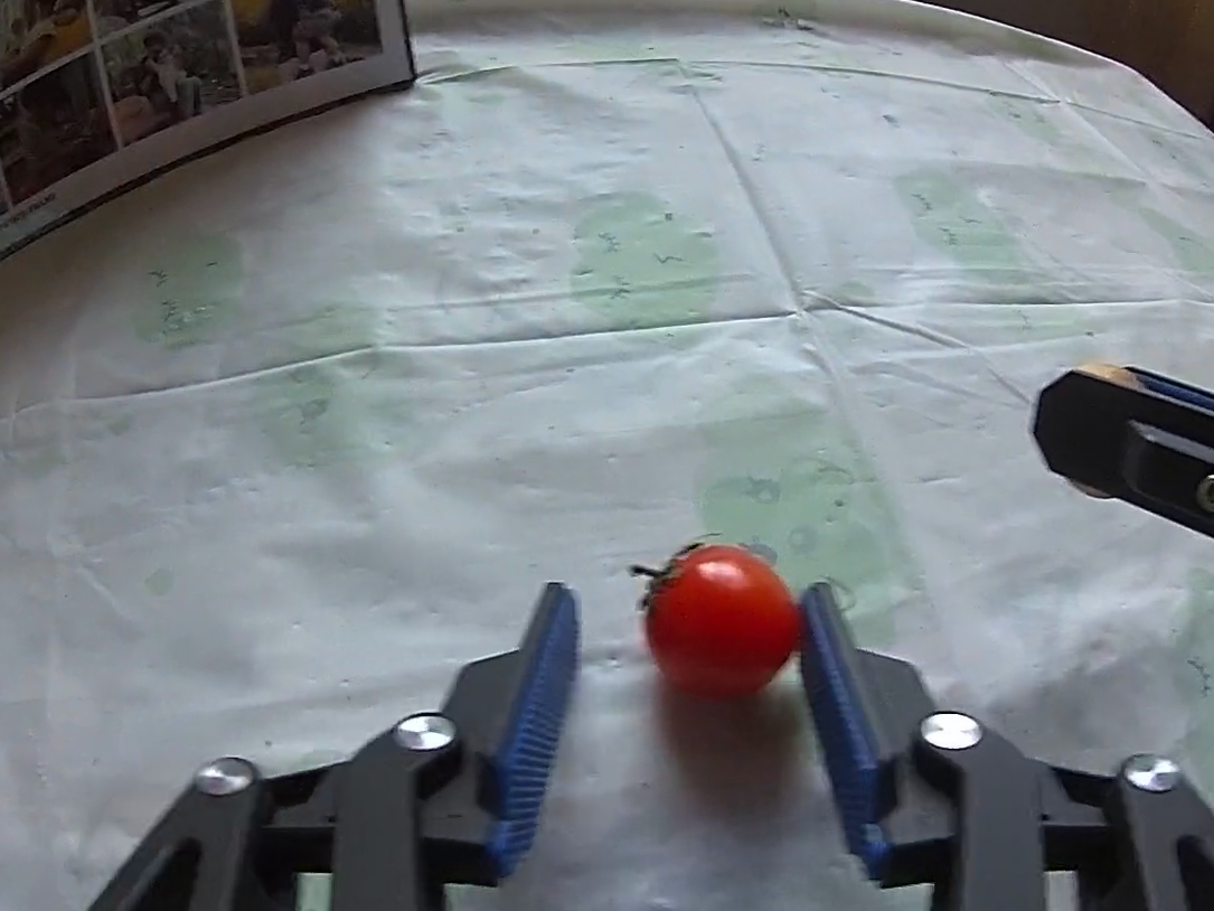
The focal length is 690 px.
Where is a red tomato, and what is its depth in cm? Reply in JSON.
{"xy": [723, 625], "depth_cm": 10.9}
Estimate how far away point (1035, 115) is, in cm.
32.7
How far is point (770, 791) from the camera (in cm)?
11.1
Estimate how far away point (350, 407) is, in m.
0.156
